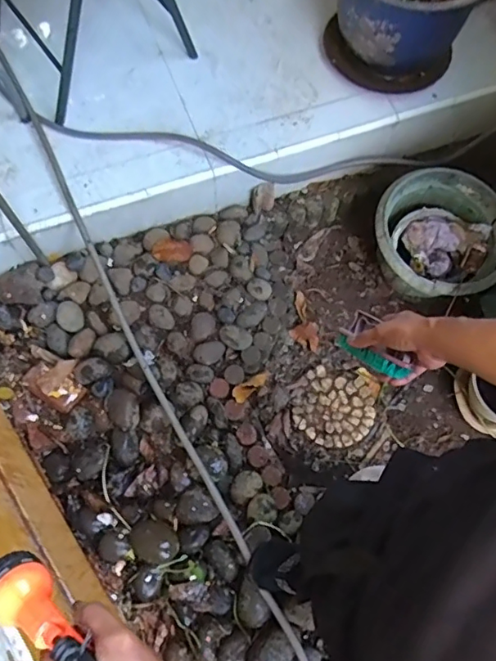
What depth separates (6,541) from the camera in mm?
900

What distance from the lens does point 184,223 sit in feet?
5.24

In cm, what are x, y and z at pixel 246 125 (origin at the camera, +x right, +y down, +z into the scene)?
(-0.4, -59.1, 151.5)

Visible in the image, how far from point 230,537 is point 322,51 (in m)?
1.42

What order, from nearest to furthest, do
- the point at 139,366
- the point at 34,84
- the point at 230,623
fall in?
the point at 230,623, the point at 139,366, the point at 34,84

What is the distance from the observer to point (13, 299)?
1454mm

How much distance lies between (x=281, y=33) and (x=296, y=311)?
0.85 m

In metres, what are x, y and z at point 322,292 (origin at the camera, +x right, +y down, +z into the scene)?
(0.239, -0.123, 1.692)

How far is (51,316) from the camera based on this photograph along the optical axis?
4.745ft

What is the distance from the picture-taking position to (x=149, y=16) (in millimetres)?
1660

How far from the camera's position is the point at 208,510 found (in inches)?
51.04

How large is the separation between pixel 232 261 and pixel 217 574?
84.5 cm

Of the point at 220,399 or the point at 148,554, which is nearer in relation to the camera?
the point at 148,554

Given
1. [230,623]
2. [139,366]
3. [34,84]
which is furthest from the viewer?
[34,84]

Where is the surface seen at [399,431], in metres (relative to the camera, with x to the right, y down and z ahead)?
(0.440, 0.294, 1.529)

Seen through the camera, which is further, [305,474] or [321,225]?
[321,225]

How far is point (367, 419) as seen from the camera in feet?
5.00

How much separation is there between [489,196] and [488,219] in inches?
2.55

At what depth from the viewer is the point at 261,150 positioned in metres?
1.51

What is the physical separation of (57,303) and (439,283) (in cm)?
103.2

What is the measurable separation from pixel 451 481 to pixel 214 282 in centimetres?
118.5

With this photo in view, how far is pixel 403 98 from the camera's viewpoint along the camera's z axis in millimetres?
1552

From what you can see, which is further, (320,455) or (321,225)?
(321,225)
